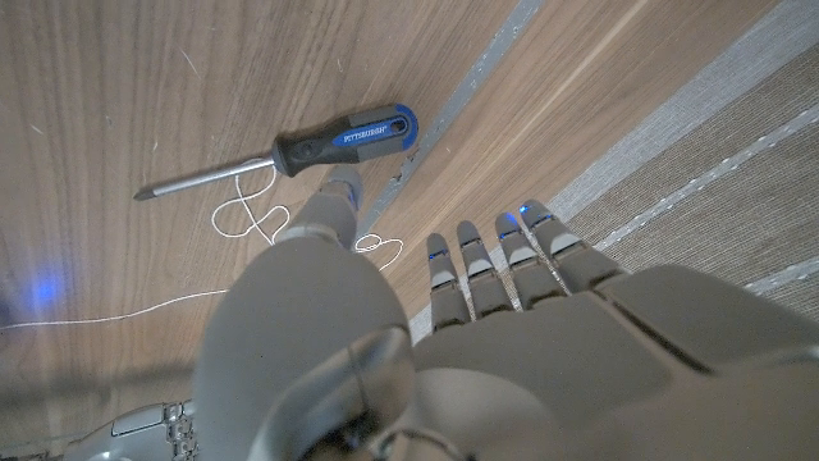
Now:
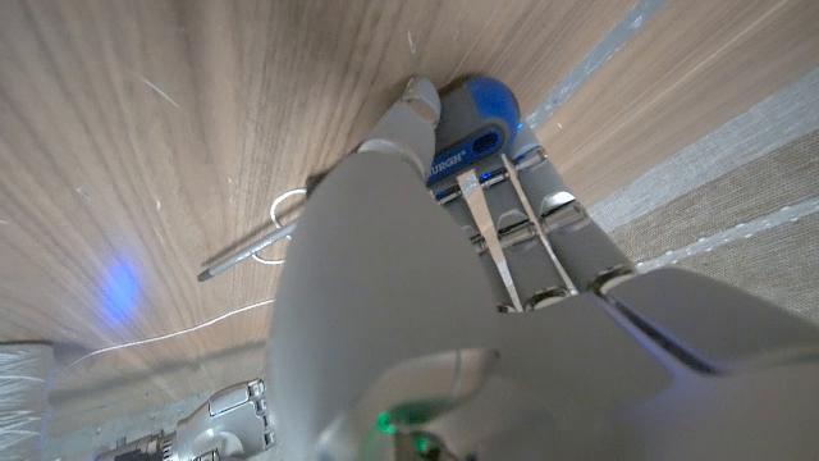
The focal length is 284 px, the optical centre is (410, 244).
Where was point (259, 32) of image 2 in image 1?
[254, 40]
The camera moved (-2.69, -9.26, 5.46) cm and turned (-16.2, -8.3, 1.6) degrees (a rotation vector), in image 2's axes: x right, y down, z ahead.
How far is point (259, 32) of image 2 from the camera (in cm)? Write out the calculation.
Same point in image 1: (254, 40)
Lens distortion: small, but non-square pixels can throw off triangulation
Depth ≈ 8.8 cm
